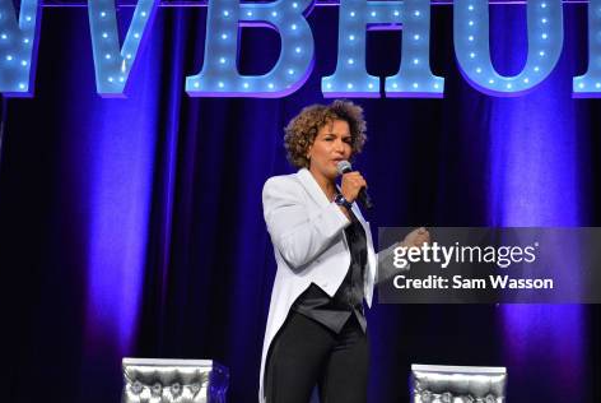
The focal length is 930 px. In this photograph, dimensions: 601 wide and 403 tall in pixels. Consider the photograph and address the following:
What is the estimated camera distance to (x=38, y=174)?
544 cm

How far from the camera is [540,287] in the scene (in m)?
5.01

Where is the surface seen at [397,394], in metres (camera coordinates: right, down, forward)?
(0.52, 1.03, 5.00)

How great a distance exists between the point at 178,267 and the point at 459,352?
5.27ft

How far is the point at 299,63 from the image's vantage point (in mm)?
4956

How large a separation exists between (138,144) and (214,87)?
0.68 meters

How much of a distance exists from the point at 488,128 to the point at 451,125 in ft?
0.68

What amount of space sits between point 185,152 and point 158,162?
0.54 feet

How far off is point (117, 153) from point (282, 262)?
293 centimetres

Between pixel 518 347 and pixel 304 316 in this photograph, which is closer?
pixel 304 316

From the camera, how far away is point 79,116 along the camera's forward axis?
547cm

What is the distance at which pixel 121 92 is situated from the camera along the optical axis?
503 cm

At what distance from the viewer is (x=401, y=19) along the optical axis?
16.4ft

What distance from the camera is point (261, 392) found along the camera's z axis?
2.59 meters

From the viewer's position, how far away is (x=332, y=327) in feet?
8.29

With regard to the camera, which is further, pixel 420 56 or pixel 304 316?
pixel 420 56

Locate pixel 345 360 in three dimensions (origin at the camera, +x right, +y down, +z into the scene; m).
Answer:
(0.12, 0.43, 2.55)

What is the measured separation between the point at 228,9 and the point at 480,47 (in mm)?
1378

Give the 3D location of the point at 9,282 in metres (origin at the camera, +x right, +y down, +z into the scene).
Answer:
(-1.66, 0.46, 5.34)

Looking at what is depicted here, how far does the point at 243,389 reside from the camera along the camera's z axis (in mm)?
5060

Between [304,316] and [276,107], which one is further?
[276,107]
